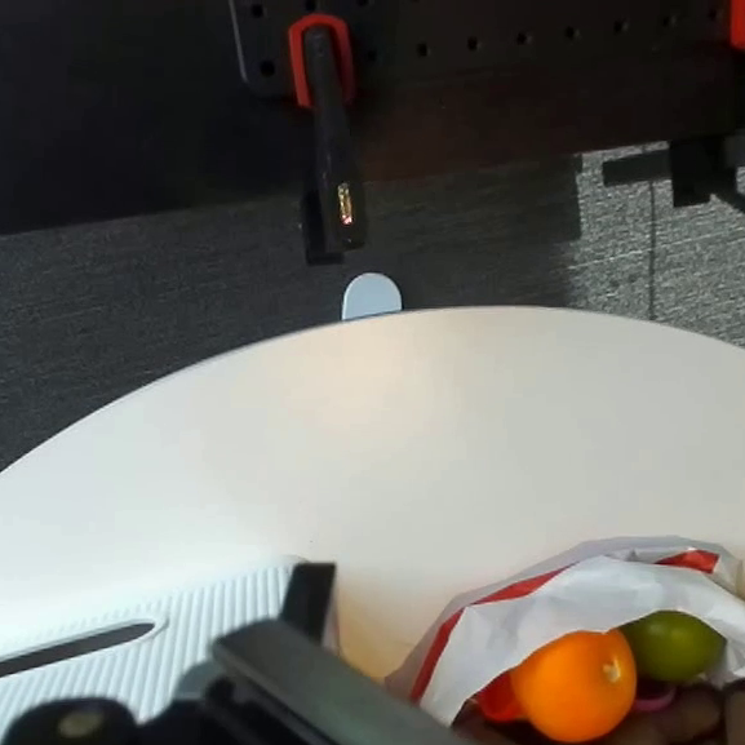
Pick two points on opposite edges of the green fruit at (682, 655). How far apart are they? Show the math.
True size ≈ 5.0 cm
Edge pixels: (663, 611), (694, 682)
Apparent size = √((694 - 663)² + (682 - 611)²) = 77 px
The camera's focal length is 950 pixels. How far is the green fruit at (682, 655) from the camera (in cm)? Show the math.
Depth = focal length · true size / apparent size = 950 · 5.0 / 77 = 61.7 cm
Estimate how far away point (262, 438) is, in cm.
56.7
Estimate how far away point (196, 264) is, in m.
1.305
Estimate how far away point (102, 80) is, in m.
0.488
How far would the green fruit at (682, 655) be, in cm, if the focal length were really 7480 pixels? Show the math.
Depth = focal length · true size / apparent size = 7480 · 5.0 / 77 = 485.7 cm
